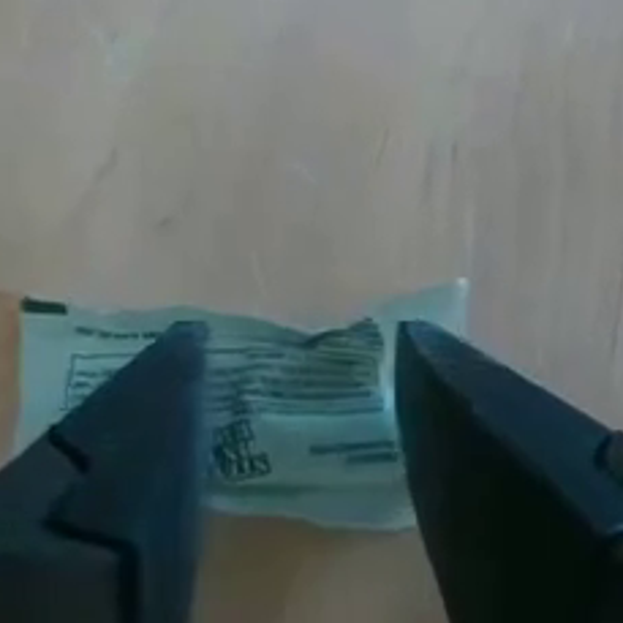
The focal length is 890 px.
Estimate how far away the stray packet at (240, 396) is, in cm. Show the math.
Actual span ~ 2.5 cm
Edge pixels: (240, 316), (240, 512)
Apparent span = 512 - 316 = 196 px
Distance from the camera = focal length * actual span / apparent span = 890 * 2.5 / 196 = 11.4 cm
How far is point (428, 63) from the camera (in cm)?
13.3
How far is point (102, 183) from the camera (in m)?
0.127
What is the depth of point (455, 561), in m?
0.087
